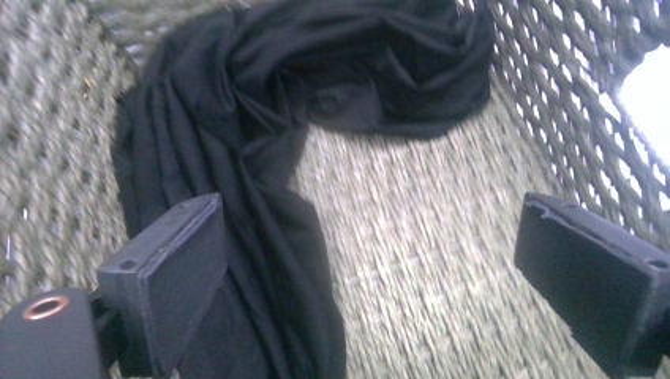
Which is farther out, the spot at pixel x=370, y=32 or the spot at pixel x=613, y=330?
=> The spot at pixel x=370, y=32.
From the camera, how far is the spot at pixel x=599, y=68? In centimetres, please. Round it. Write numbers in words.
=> Seventeen centimetres.
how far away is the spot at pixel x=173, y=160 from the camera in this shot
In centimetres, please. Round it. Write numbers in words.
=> Eighteen centimetres.
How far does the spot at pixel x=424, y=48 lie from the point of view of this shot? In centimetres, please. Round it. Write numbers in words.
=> Nineteen centimetres.
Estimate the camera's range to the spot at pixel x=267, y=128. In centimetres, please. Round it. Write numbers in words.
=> Twenty centimetres.
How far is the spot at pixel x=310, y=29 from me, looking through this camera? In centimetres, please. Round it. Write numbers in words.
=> Nineteen centimetres.
